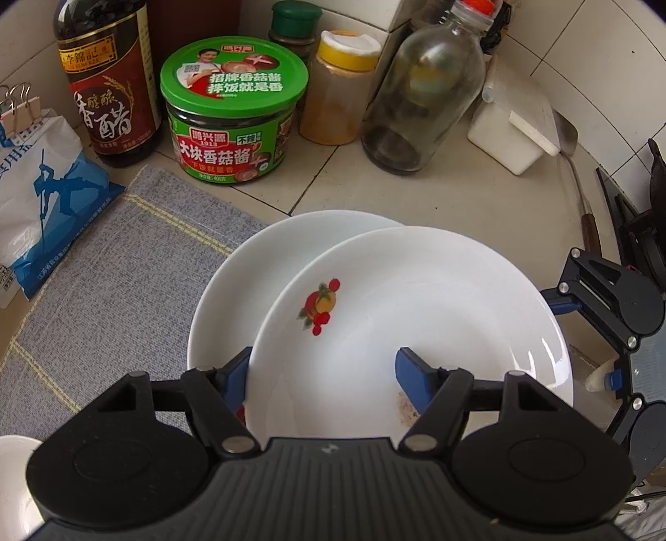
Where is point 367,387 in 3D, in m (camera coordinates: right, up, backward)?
(0.020, -0.056, -0.153)

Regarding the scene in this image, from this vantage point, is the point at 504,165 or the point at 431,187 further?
the point at 504,165

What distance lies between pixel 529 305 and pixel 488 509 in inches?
6.01

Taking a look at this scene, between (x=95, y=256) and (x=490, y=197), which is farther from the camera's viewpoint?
(x=490, y=197)

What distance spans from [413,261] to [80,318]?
8.46 inches

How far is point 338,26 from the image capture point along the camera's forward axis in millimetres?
206

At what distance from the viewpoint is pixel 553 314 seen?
161 mm

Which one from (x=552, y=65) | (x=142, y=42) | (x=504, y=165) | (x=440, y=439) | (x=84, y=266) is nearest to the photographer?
(x=440, y=439)

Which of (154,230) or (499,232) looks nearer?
(154,230)

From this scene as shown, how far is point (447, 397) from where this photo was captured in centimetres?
8.1

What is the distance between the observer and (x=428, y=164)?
288 mm

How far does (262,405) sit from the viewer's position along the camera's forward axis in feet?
0.421

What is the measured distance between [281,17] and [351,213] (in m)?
0.175

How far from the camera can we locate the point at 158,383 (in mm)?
89

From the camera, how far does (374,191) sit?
0.834 feet

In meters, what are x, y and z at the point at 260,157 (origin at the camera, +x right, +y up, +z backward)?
(-0.049, 0.087, -0.208)

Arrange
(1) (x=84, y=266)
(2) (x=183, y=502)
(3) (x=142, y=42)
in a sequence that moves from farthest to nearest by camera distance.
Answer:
1. (1) (x=84, y=266)
2. (3) (x=142, y=42)
3. (2) (x=183, y=502)

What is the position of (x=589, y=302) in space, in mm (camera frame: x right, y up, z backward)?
(163, -15, -142)

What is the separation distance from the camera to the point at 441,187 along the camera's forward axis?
0.278m

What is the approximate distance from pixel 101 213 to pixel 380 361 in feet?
0.731

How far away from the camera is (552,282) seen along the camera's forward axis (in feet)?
0.893

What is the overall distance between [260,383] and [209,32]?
0.274m

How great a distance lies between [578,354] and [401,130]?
0.292m
